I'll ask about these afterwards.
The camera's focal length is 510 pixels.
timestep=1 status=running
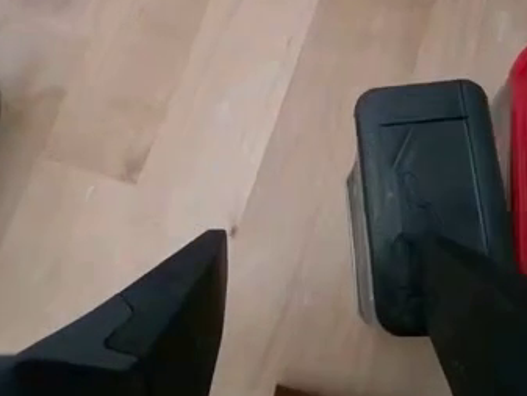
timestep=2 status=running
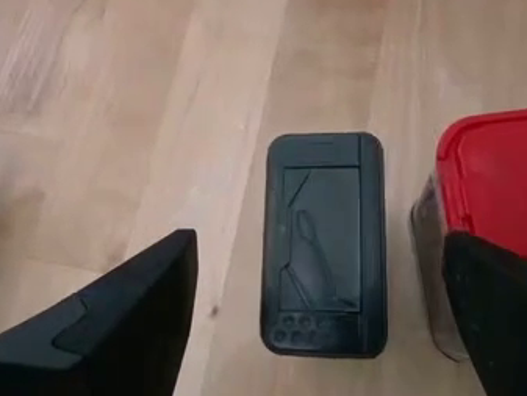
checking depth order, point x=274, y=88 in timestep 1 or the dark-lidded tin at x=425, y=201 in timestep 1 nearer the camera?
The dark-lidded tin at x=425, y=201 in timestep 1.
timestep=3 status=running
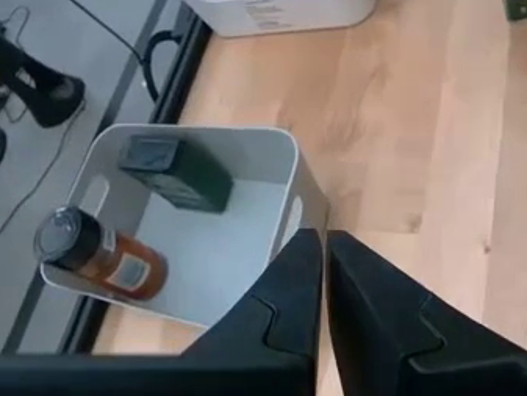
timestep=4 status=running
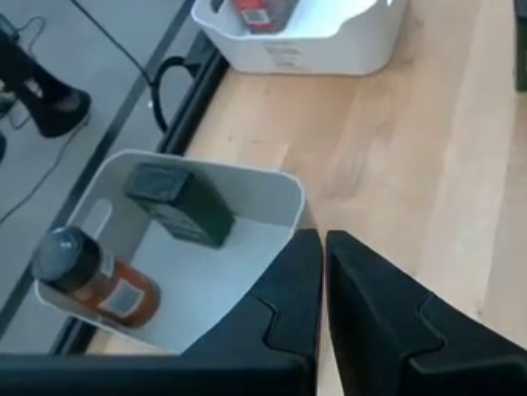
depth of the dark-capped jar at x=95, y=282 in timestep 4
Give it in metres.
0.370 m.
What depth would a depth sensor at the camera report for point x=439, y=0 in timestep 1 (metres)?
0.207 m.
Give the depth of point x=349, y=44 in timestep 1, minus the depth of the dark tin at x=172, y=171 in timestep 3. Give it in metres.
-0.164 m.
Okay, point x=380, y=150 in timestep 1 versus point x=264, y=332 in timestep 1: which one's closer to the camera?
Point x=380, y=150 in timestep 1.
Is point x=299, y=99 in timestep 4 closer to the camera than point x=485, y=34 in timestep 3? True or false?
False.
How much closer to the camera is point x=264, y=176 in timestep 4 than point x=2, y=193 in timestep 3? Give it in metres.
1.641 m.
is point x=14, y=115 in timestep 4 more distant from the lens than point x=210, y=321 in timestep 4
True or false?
True.
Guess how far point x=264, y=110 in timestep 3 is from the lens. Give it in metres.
0.466 m.
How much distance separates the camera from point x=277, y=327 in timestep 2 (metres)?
0.124 m.
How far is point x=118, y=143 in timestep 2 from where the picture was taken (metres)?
0.237 m.
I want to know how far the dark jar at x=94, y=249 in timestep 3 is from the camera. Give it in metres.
0.363 m.
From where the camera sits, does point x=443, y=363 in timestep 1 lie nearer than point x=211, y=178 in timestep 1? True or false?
True.
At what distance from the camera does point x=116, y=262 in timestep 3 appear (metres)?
0.381 m.
